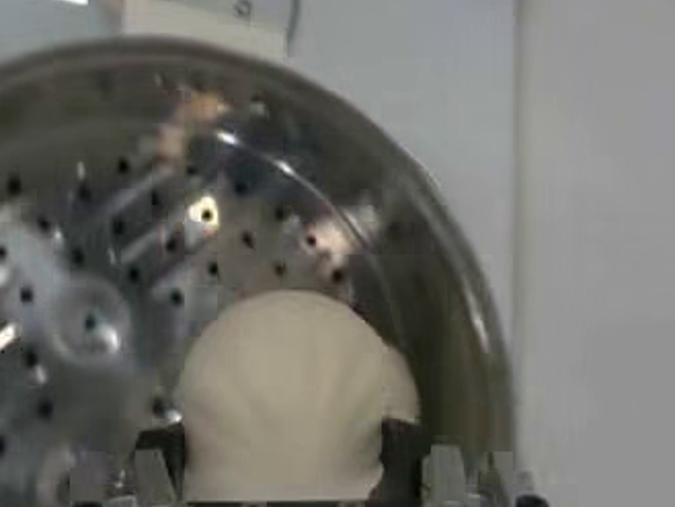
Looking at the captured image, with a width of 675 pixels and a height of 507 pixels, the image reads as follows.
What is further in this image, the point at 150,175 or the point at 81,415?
the point at 150,175

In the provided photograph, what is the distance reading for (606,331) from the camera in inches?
24.72

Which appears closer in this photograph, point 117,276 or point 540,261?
point 117,276

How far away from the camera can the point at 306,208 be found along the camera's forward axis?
0.364 meters

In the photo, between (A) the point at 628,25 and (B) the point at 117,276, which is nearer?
(B) the point at 117,276

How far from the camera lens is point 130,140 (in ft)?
1.100

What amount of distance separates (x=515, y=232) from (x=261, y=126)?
1.137ft

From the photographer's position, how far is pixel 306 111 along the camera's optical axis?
1.020ft

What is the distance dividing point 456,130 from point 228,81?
356 millimetres

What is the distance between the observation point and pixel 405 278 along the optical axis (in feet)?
1.154

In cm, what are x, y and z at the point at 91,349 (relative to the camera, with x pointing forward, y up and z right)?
(30.5, -4.5, -11.6)

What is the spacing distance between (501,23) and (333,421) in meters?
0.543

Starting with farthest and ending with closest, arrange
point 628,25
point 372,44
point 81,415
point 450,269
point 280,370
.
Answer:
point 628,25
point 372,44
point 450,269
point 81,415
point 280,370

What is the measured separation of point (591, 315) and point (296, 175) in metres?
0.369

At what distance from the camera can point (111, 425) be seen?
301mm

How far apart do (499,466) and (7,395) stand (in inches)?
8.50

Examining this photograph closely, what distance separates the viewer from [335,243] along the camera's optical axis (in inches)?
14.30

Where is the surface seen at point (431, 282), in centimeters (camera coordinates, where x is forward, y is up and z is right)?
(34.0, -1.4, 4.5)

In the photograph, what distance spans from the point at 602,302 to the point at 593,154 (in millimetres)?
129

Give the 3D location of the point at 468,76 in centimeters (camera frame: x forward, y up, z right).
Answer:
(63.6, 15.9, 11.6)

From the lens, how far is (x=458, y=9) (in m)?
0.650

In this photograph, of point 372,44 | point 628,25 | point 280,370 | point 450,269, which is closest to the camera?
point 280,370

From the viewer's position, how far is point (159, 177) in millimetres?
341
